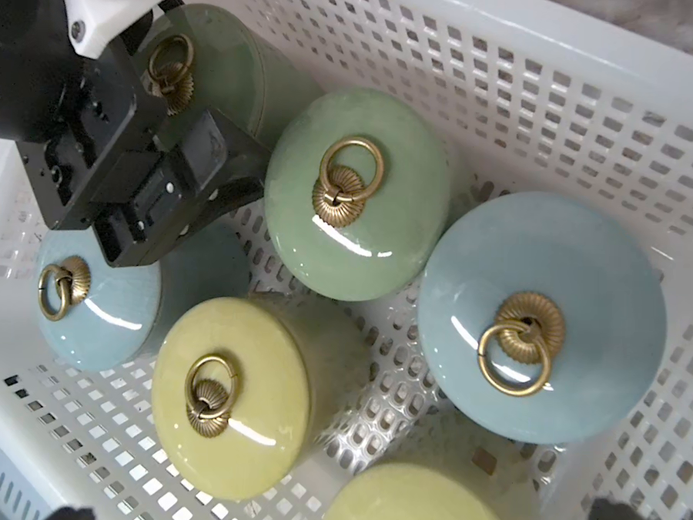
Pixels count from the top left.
> For a two-finger grasp, how wide is the green neighbour @ (356, 192) in cm? Number only.
7.4
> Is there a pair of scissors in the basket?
No, there are no scissors in the basket.
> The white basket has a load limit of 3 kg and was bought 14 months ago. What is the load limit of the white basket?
The white basket's load limit is 3 kg.
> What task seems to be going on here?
Picking ceramic jars from a basket
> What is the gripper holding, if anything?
Nothing that can be seen
